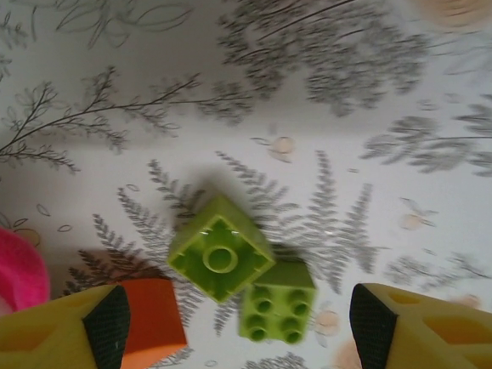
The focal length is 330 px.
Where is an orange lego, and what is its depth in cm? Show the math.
Position in the image: (149, 324)
Endpoints: (153, 364), (154, 279)
Size in pixels = √((154 − 153)² + (364 − 279)²) = 85 px
Physical size ≈ 3.6 cm
Depth = focal length × physical size ÷ size in pixels = 330 × 3.6 ÷ 85 = 14.0 cm
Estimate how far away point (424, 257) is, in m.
0.164
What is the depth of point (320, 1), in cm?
12.1
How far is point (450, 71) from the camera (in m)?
0.132
